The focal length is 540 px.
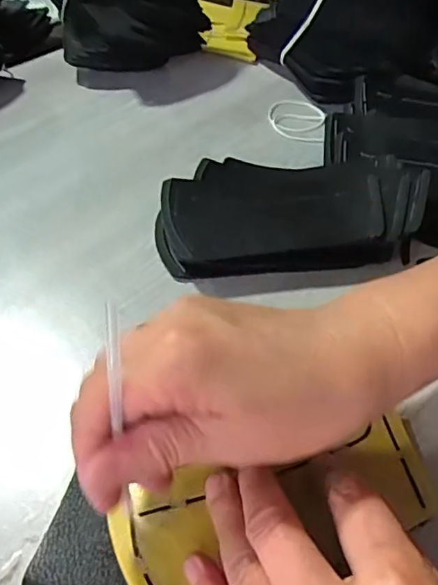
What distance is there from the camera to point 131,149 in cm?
45.1

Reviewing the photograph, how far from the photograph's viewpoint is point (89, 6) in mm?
495

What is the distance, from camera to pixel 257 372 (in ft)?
0.637

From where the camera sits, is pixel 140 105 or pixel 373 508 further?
pixel 140 105

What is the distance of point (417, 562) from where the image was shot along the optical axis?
0.591ft

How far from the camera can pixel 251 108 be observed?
0.503 m

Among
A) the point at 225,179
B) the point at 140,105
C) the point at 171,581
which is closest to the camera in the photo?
the point at 171,581

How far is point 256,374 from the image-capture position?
0.194 metres

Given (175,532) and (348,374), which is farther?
(175,532)

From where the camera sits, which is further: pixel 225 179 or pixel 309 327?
pixel 225 179

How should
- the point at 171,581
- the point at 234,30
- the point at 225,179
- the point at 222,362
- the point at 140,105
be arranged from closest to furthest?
the point at 222,362, the point at 171,581, the point at 225,179, the point at 140,105, the point at 234,30

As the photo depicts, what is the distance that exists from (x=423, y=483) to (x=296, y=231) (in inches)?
6.40

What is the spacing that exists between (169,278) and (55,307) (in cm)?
7.2

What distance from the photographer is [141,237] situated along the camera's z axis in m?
0.379

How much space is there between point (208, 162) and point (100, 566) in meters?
0.265

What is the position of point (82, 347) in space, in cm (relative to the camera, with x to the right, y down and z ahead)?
(-7.6, 3.0, 30.9)

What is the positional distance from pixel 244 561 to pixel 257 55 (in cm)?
49.5

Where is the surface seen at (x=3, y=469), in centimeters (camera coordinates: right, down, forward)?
(-10.4, 8.5, 26.7)

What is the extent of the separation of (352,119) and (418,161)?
61 mm

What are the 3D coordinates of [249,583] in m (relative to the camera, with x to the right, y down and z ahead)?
(0.011, 0.107, 0.201)

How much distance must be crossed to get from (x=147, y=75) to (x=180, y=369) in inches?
16.81

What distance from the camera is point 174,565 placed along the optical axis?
0.231 meters

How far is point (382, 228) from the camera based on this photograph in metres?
0.336
